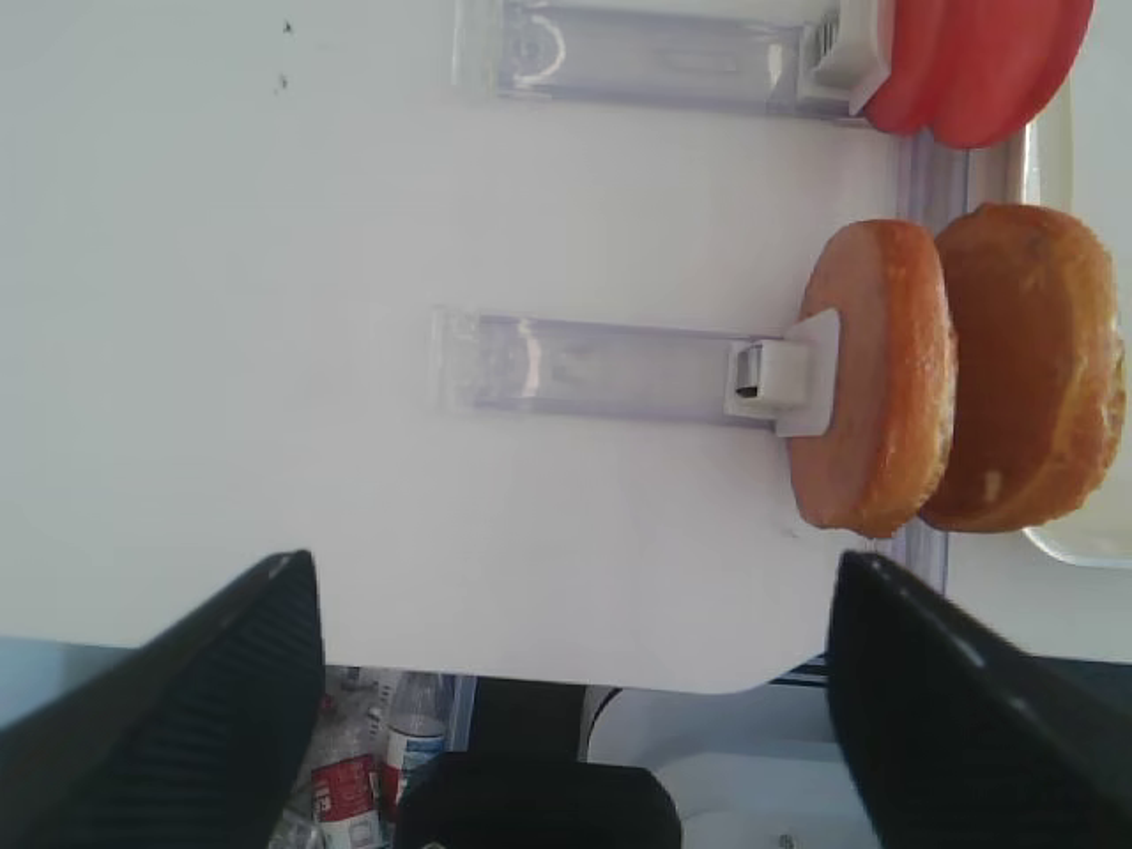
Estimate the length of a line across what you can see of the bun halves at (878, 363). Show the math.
Physical size ~ 8.7 cm
Opposite edges: (842, 529), (910, 223)
Apparent size = sqrt((910 - 842)**2 + (529 - 223)**2) = 313 px
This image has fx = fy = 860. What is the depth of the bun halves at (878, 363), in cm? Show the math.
Depth = focal length * physical size / apparent size = 860 * 8.7 / 313 = 23.9 cm
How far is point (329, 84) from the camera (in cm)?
31.7
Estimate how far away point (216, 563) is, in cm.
31.0
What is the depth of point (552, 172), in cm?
31.8
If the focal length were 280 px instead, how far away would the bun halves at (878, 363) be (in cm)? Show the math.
Depth = focal length * physical size / apparent size = 280 * 8.7 / 313 = 7.8 cm
